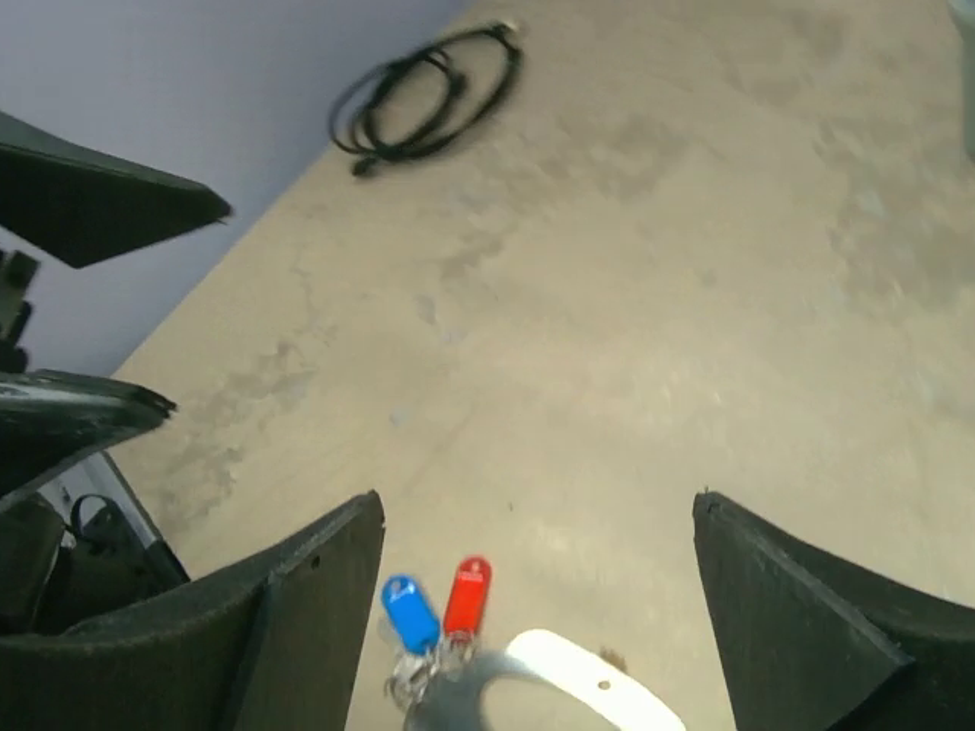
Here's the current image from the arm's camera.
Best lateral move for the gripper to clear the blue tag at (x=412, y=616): right.
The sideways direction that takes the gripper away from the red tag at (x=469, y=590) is right.
